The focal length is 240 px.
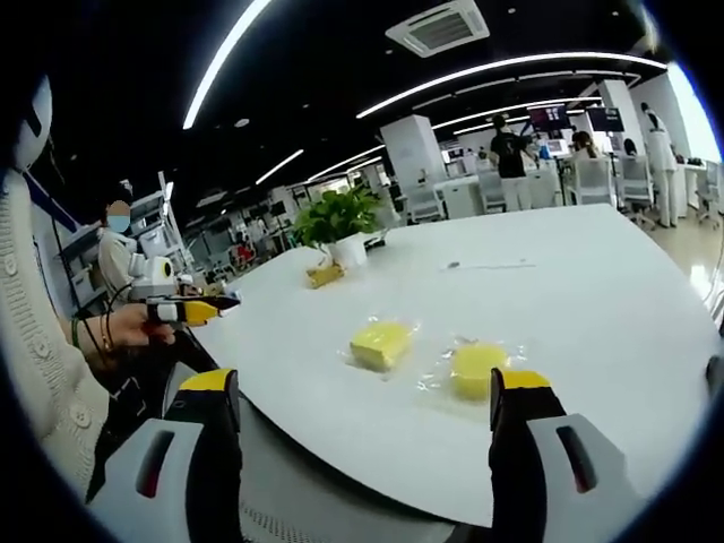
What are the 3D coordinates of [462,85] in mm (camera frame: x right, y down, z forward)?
(2136, -3968, 3754)

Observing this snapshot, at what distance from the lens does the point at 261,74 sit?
6.428ft

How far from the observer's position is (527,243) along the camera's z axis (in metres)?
0.625

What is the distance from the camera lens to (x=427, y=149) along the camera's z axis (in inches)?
211.37

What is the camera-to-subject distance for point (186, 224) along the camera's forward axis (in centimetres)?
492.7

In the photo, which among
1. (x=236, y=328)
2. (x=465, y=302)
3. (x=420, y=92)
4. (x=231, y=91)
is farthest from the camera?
(x=420, y=92)

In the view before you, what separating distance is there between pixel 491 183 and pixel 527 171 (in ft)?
2.001

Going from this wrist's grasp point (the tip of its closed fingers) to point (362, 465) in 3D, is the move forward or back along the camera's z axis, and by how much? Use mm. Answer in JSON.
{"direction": "forward", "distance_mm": 93}

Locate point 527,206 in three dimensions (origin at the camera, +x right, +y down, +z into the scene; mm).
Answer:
(2027, -754, 2387)

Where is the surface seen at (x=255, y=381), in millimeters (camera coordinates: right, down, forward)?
(-244, 257, 451)

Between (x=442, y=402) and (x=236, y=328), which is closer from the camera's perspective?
(x=442, y=402)

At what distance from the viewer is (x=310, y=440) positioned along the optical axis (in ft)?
0.909

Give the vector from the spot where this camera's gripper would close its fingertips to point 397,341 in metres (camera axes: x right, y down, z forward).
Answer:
(0.046, 0.071, 0.266)

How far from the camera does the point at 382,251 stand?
1.079m

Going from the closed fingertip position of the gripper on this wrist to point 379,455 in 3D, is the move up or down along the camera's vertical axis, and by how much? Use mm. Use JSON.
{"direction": "down", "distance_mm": 180}

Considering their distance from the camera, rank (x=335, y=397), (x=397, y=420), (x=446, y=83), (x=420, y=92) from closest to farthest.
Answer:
(x=397, y=420) → (x=335, y=397) → (x=446, y=83) → (x=420, y=92)

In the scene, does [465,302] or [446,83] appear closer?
[465,302]

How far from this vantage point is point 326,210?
2.949ft

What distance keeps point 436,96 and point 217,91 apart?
4.580m

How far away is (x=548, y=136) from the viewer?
227.7 centimetres

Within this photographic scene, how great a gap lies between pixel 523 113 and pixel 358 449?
24.844 feet

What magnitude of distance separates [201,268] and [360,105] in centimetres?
534.3

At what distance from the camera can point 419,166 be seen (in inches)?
219.05

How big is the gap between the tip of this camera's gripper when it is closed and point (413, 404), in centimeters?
22.7

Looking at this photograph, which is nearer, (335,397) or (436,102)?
(335,397)

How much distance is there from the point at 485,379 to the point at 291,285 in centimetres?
95.5

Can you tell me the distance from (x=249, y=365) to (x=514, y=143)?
3160 millimetres
